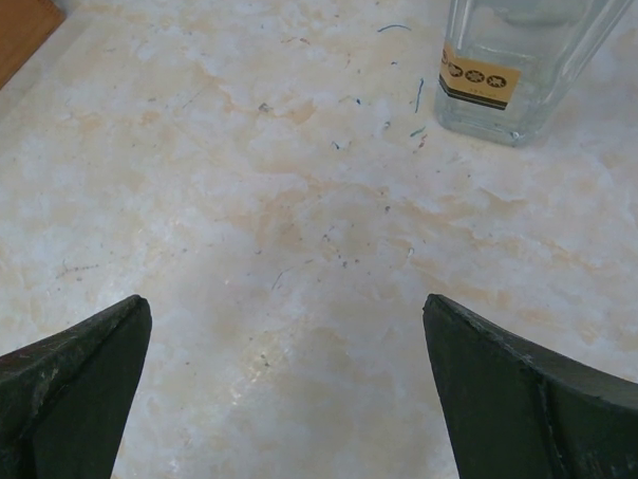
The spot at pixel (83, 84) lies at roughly 0.341 metres from the camera.
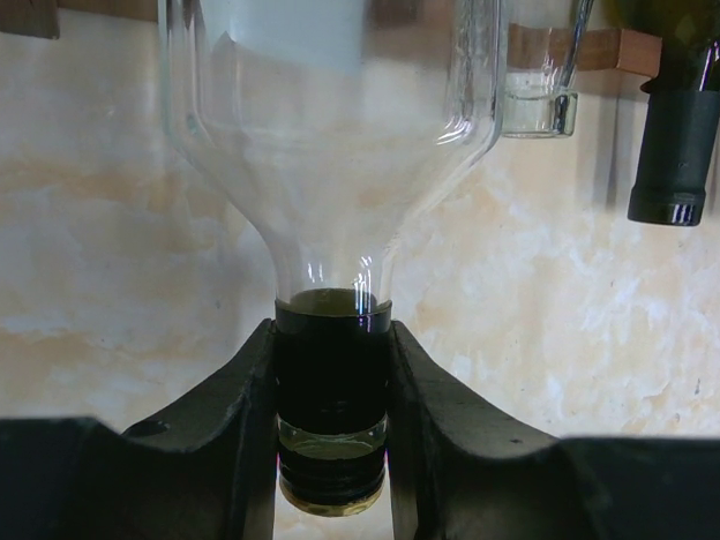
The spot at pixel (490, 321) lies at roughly 0.231 metres from the camera.
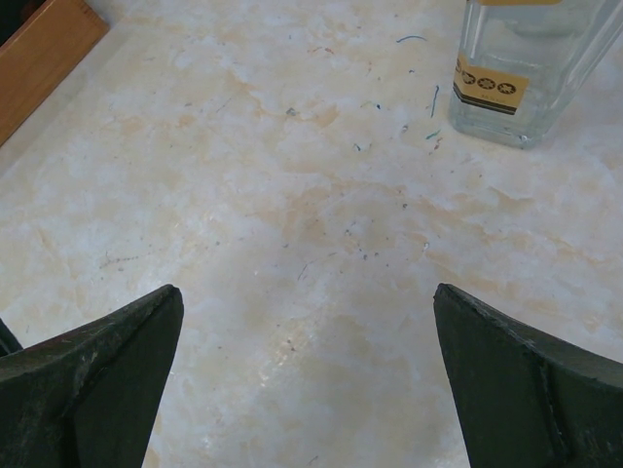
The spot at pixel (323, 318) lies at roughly 0.273 metres from the camera.
